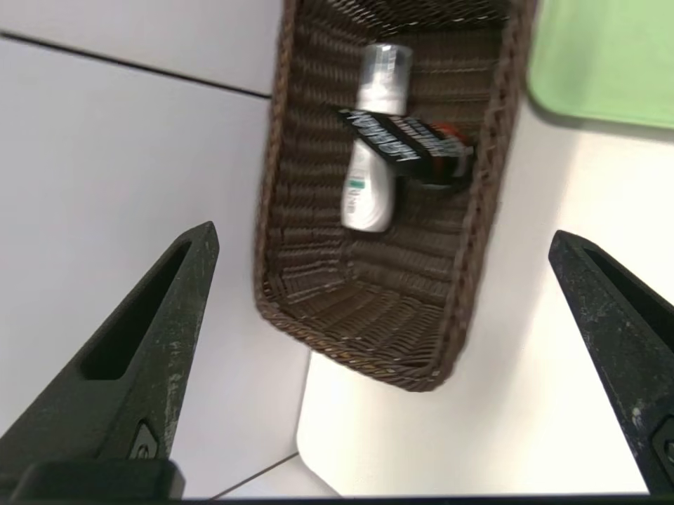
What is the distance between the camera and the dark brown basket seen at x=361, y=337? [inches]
13.9 inches.
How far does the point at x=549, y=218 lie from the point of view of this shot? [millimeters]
333 millimeters.
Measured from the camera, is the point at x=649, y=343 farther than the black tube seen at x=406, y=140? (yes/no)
No.
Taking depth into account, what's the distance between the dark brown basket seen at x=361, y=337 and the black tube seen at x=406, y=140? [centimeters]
15.6 centimeters.
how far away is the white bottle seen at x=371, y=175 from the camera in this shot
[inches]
14.8 inches.
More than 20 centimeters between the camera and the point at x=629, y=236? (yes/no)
Yes.
